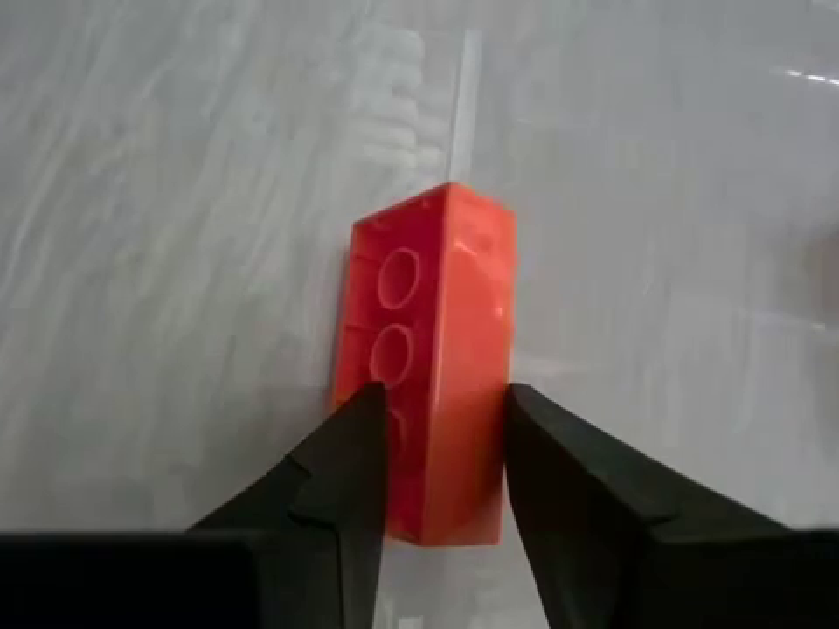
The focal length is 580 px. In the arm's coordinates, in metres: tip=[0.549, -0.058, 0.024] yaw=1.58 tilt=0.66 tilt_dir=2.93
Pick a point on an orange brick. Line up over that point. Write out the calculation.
Orange brick: pixel (425, 387)
Where the gripper would land: (443, 414)
Offset right in the image ~ -0.007 m
Offset up in the image ~ 0.003 m
Image right, in the arm's axes = (cos(yaw), sin(yaw)) = (cos(1.58), sin(1.58)) = (-0.009, 1.000)
Image up, in the arm's axes = (-sin(yaw), cos(yaw)) = (-1.000, -0.009)
Move = offset right * image right + offset up * image up = -0.007 * (-0.009, 1.000) + 0.003 * (-1.000, -0.009) = (-0.003, -0.007) m
New position = tip + move = (0.549, -0.058) + (-0.003, -0.007) = (0.546, -0.065) m
Distance to move = sqrt((-0.003)**2 + (-0.007)**2) = 0.008 m
Lined up to begin with (within 0.02 m)? 0.008 < 0.02, so yes
